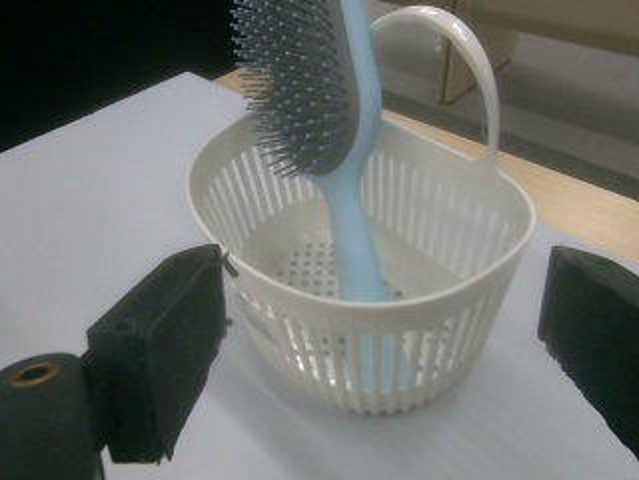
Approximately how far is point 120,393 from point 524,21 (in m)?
1.748

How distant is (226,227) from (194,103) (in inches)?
11.38

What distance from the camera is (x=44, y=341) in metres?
0.273

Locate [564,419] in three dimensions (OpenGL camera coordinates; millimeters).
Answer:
(123, -90, -211)

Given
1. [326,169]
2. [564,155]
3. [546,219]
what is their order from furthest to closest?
[564,155] → [546,219] → [326,169]

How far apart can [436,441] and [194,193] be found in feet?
0.547

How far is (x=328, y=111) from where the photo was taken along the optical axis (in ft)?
0.638

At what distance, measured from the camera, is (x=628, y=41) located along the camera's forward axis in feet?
4.282

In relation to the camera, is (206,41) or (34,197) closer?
(34,197)

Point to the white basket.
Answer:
[420,301]

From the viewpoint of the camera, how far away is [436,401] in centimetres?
22.3

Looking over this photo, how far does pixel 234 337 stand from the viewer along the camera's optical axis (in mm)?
262

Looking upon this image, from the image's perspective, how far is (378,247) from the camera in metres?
0.287

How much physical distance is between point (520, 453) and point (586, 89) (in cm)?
203.6

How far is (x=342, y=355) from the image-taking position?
0.585 ft

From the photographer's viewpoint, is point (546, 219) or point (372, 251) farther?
point (546, 219)

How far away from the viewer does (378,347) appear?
166mm

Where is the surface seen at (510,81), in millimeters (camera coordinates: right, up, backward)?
(851, 708, -1884)
